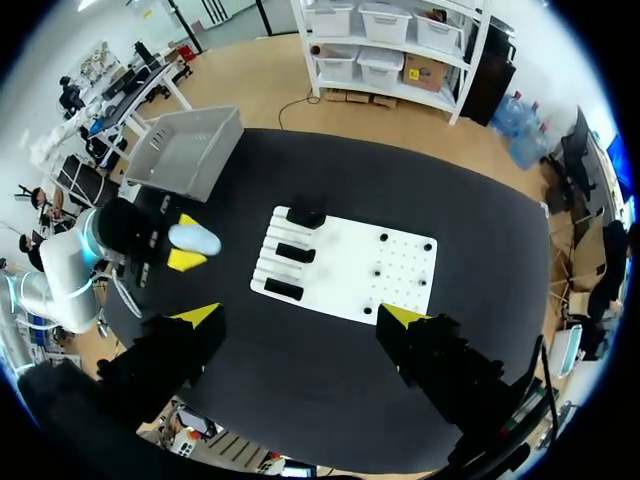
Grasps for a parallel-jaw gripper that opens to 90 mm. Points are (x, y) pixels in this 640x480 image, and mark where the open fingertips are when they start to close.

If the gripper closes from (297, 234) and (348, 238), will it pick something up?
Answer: No

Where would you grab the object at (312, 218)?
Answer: [[303, 234], [311, 209]]

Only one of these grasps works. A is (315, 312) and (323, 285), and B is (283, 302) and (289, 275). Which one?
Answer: B

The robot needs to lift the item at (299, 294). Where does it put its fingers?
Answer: [[283, 301], [290, 277]]

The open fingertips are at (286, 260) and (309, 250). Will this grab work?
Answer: No

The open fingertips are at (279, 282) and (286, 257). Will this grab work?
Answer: No

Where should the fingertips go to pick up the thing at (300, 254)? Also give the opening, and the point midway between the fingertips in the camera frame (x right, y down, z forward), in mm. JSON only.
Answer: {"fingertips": [[294, 267], [301, 243]], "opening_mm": 41, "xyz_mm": [-16, 36, 342]}

